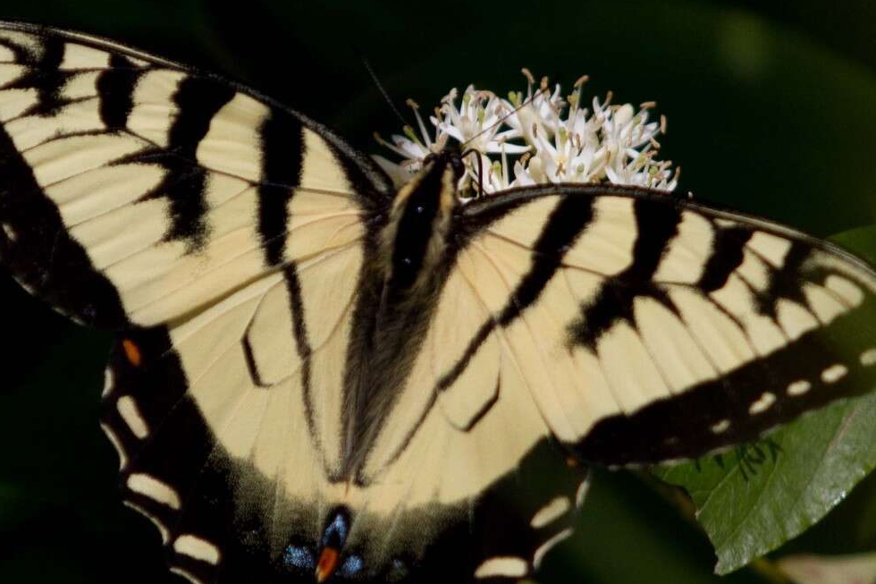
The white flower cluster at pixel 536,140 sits 0.214 meters from the camera.
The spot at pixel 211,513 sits 0.202 meters from the camera.
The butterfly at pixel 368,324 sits 0.202 meters from the camera.
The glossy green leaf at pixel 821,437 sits 0.180 meters from the camera.
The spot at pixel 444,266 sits 0.198 meters from the camera.
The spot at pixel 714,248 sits 0.184 meters from the camera.
